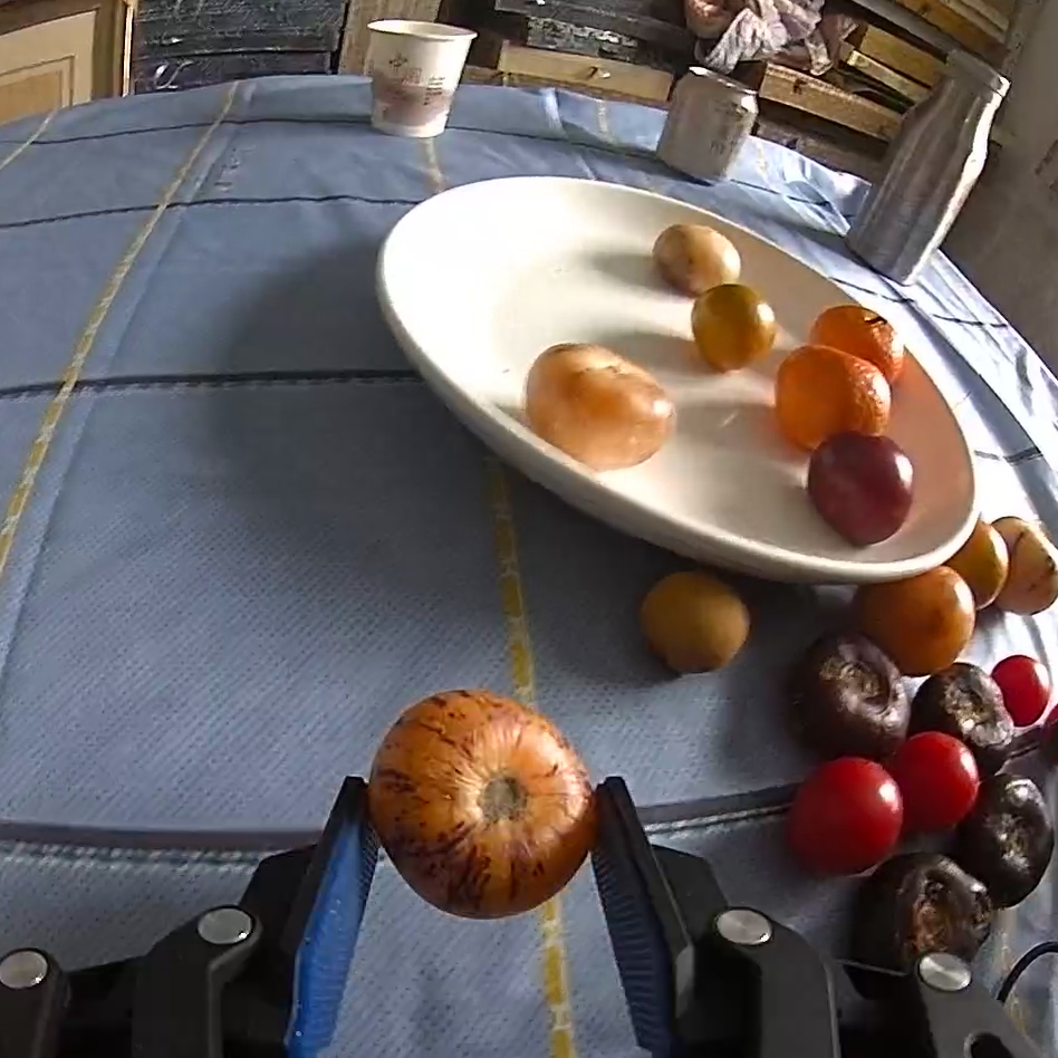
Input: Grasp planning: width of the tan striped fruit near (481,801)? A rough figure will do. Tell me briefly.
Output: Just about 3 centimeters.
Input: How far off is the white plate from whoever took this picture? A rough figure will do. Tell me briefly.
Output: Estimated at 27 centimeters.
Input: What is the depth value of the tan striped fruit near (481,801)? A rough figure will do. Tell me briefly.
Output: Depth: 10 centimeters.
